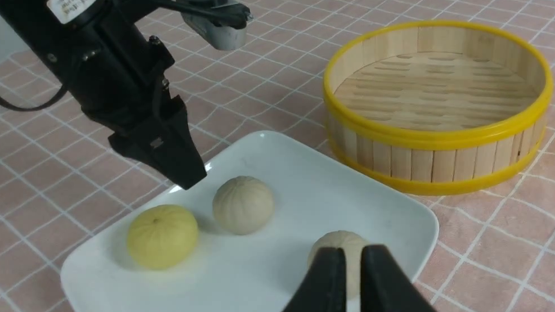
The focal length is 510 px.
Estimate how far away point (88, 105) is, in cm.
33.1
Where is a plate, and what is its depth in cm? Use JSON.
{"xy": [211, 301], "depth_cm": 39.2}
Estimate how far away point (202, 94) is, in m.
0.642
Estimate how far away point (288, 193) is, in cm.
47.6
